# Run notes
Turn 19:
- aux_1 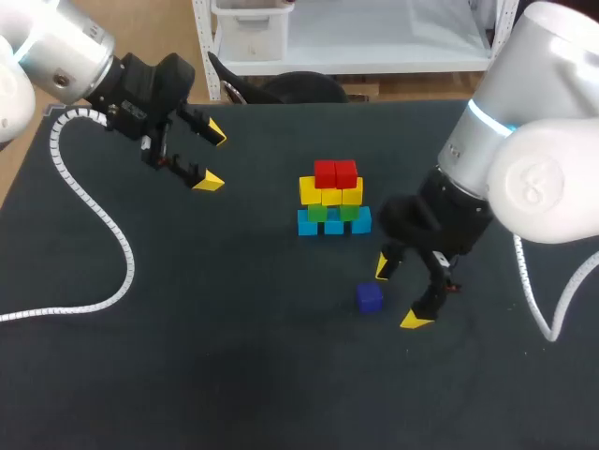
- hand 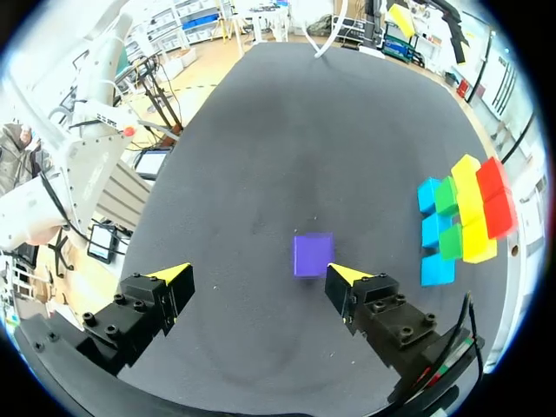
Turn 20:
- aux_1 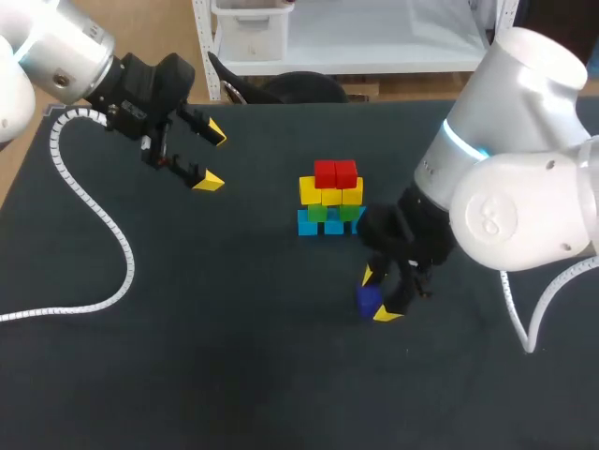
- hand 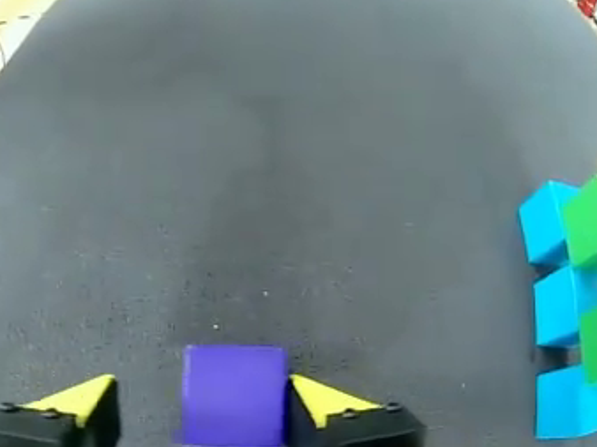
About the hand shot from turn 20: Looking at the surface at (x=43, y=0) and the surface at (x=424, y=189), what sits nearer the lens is the surface at (x=424, y=189).
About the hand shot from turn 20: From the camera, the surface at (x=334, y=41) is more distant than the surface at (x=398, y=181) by 1.9 inches.
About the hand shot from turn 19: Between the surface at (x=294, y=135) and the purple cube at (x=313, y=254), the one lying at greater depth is the surface at (x=294, y=135).
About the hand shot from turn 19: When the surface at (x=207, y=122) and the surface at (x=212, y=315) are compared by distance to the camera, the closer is the surface at (x=212, y=315).
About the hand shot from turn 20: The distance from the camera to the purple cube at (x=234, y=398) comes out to 3.7 inches.
